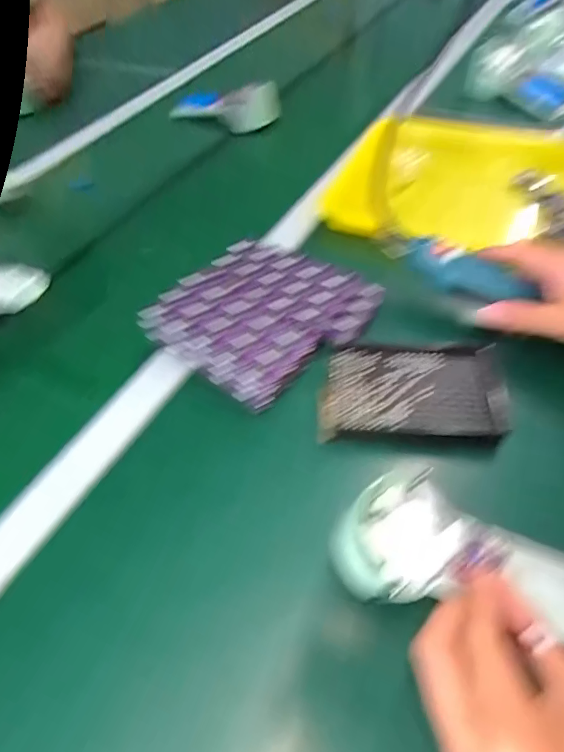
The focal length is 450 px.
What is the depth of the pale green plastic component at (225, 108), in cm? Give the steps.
Endpoints: (170, 116), (279, 97)
Physical span ≈ 17.9 cm
Span in the image = sqrt((279 - 170)^2 + (116 - 97)^2) = 111 px
Depth = focal length * physical span / span in the image = 450 * 17.9 / 111 = 72.6 cm
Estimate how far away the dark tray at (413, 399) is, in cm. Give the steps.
Endpoints: (320, 393), (508, 389)
Physical span ≈ 15.8 cm
Span in the image = sqrt((508 - 320)^2 + (393 - 389)^2) = 188 px
Depth = focal length * physical span / span in the image = 450 * 15.8 / 188 = 37.8 cm
